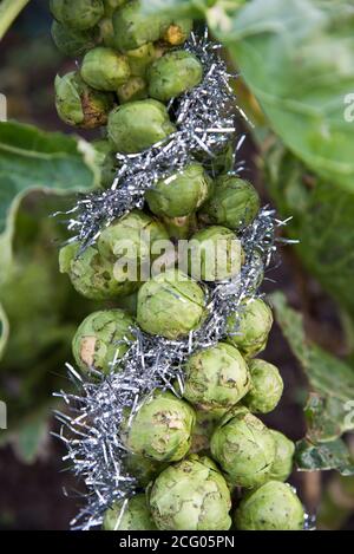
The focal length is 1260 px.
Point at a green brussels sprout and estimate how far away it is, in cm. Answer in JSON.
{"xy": [191, 497], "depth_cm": 52.9}
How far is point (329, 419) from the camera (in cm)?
74.2
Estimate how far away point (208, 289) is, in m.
0.554
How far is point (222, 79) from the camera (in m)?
0.562
